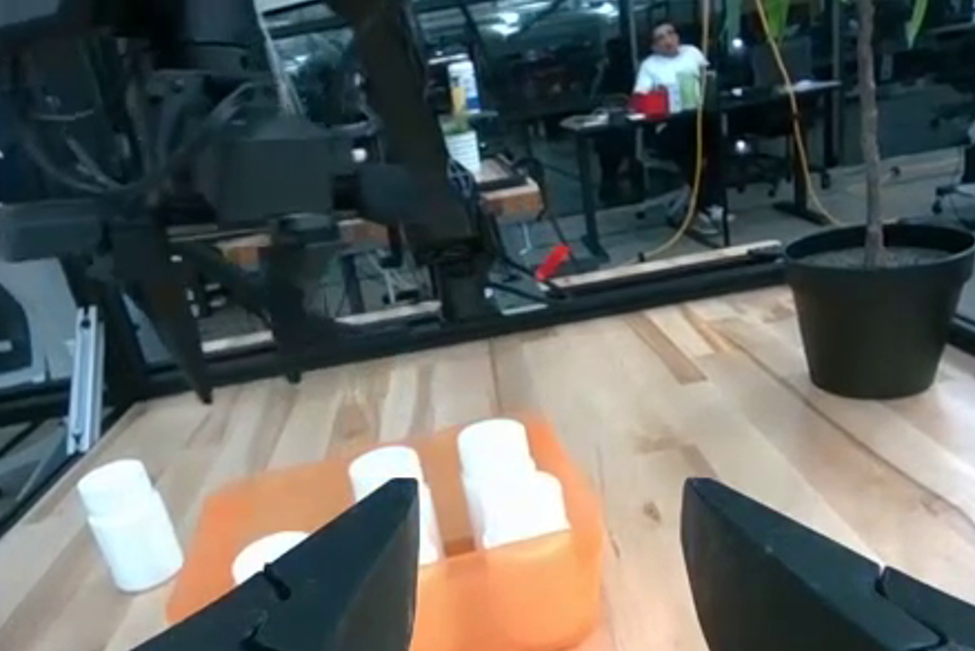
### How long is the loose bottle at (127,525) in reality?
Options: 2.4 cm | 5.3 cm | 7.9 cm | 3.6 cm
7.9 cm

